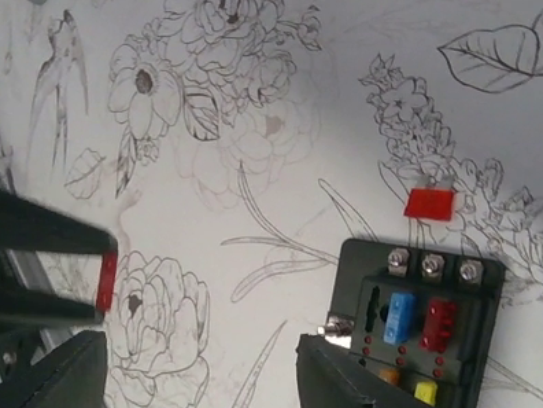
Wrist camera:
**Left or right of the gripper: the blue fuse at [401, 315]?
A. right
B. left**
A

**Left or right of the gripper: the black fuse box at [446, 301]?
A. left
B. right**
B

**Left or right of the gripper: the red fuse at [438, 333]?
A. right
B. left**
A

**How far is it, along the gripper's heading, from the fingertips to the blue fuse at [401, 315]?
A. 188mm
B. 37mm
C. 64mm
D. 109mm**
B

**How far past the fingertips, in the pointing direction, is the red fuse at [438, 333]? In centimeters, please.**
2.7cm

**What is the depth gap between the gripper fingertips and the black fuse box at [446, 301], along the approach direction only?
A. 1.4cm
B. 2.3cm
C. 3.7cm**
C

